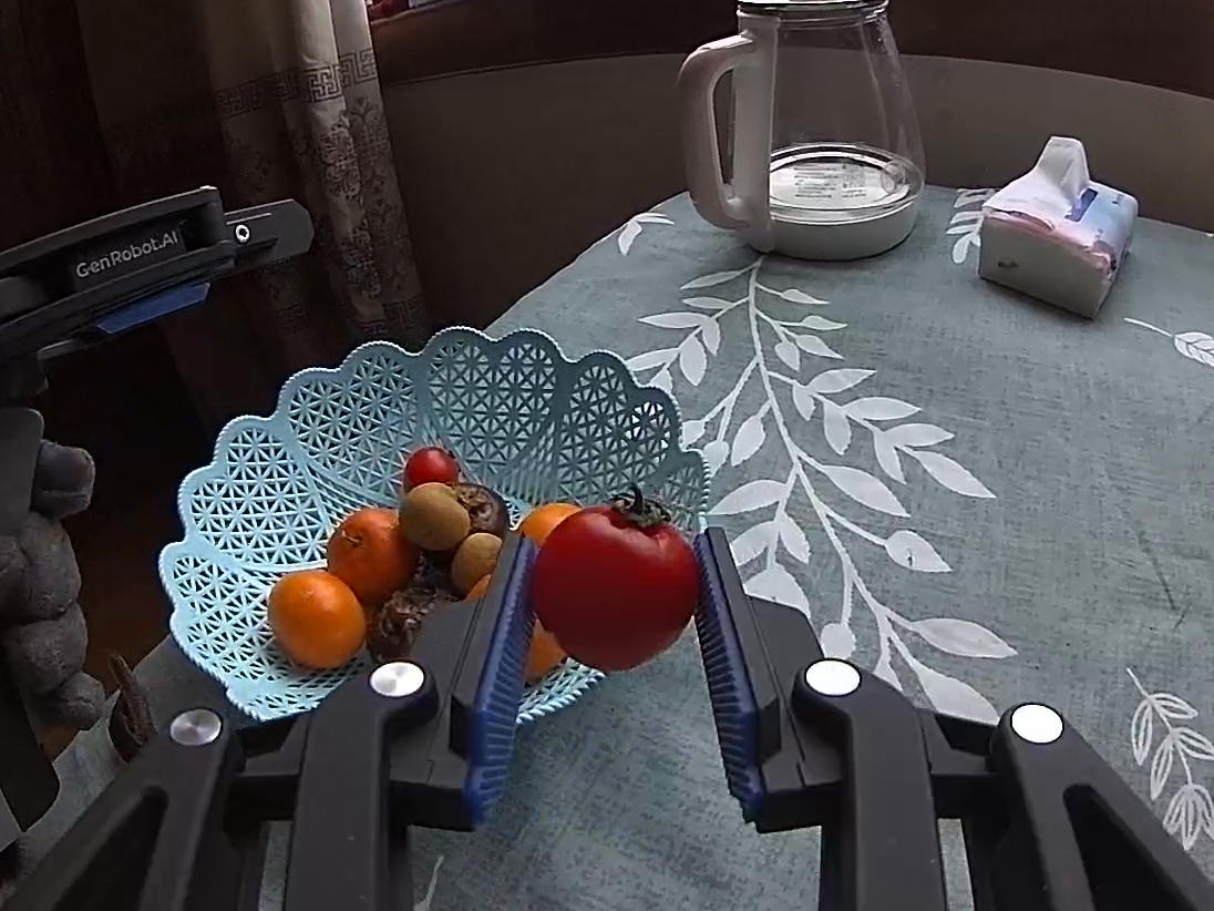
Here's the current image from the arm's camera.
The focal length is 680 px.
The kettle @ (826,142) or the pale blue lattice basket @ (537,427): which one is nearer the camera?
A. the kettle
B. the pale blue lattice basket
B

width of the cherry tomato @ (617,582)?
A. 3 millimeters
B. 13 millimeters
C. 6 millimeters
D. 28 millimeters
D

Farther one, the cherry tomato @ (617,582) or the tissue pack @ (1053,236)?
A. the tissue pack
B. the cherry tomato
A

